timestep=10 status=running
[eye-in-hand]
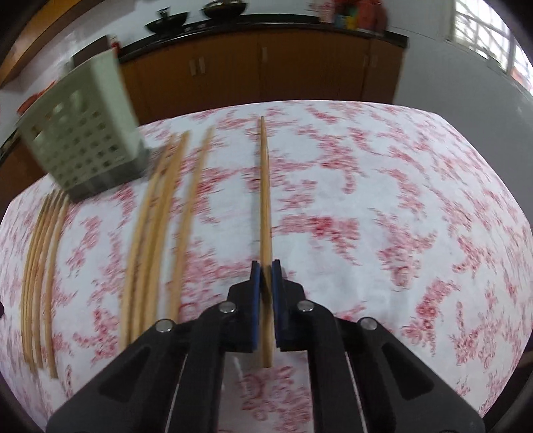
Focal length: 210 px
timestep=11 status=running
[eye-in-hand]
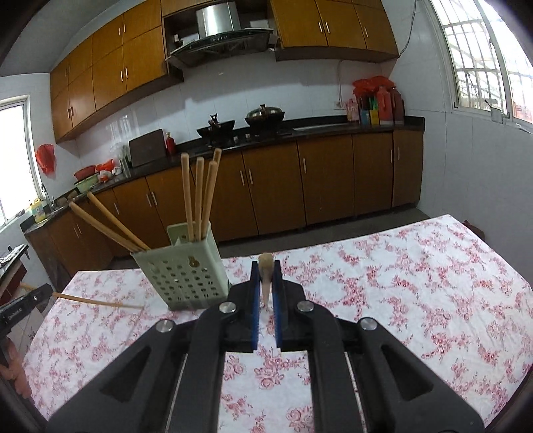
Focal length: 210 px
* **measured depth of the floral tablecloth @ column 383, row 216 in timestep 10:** 15.5 centimeters
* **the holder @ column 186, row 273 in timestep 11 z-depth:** 29.3 centimeters
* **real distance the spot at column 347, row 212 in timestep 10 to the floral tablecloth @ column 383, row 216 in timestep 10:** 3.4 centimeters
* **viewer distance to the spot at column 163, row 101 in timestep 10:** 104.9 centimeters
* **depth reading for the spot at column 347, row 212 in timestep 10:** 15.9 centimeters
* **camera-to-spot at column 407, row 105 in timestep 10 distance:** 120.2 centimeters
